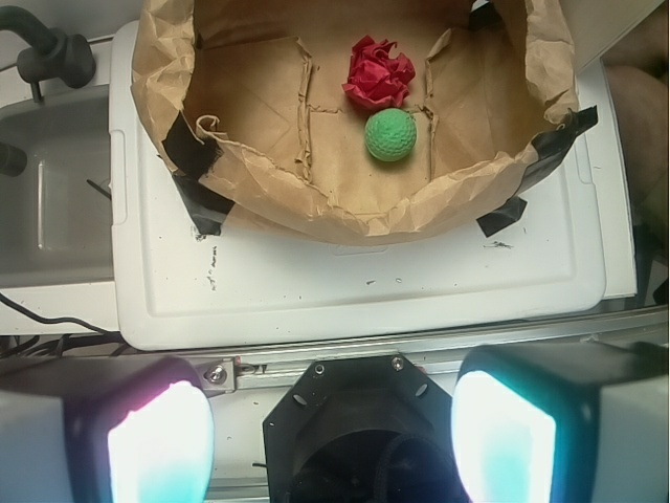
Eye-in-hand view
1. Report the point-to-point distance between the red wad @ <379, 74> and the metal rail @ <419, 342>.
Somewhere around 203 mm.
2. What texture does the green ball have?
Its surface is dimpled, like a golf ball.
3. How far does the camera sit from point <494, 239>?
The camera is 280 mm from point <494, 239>.
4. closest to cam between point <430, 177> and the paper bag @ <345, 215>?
Pretty sure it's the paper bag @ <345, 215>.
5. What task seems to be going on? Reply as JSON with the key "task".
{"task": "picking items out of or placing them into an open bag"}
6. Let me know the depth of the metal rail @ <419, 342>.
Estimated at 271 mm.
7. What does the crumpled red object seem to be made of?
It seems to be made of crumpled paper.
